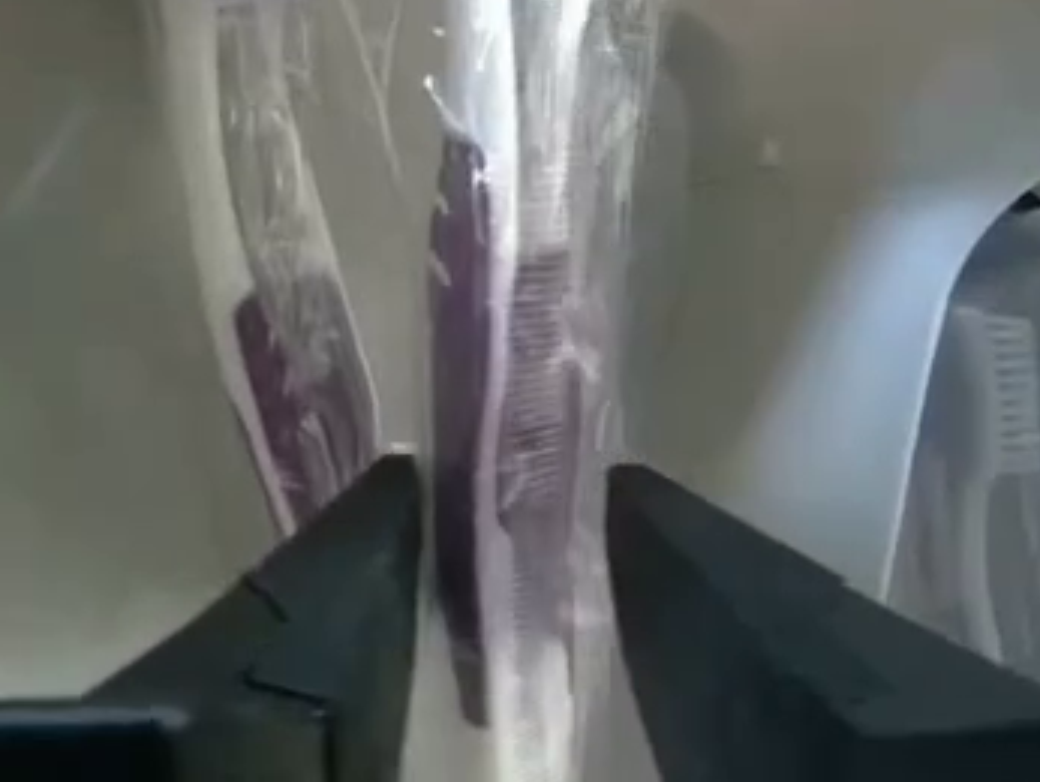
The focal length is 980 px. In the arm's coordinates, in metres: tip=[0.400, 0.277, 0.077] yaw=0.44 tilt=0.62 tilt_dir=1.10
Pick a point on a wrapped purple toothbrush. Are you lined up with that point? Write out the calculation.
Wrapped purple toothbrush: pixel (473, 338)
Going straight down, the gripper lands at: (516, 500)
Error right in the picture ≈ -0.013 m
Error up in the picture ≈ 0.018 m
Picture right, in the arm's axes = (cos(yaw), sin(yaw)) = (cos(0.44), sin(0.44)) = (0.905, 0.426)
Picture up, in the arm's axes = (-sin(yaw), cos(yaw)) = (-0.426, 0.905)
Move = error right * picture right + error up * picture up = -0.013 * (0.905, 0.426) + 0.018 * (-0.426, 0.905) = (-0.019, 0.011) m
Target = tip + move = (0.400, 0.277) + (-0.019, 0.011) = (0.381, 0.288) m
Length of the move = sqrt((-0.019)^2 + 0.011^2) = 0.022 m
Lined up (within 0.02 m)? 0.022 >= 0.02, so no
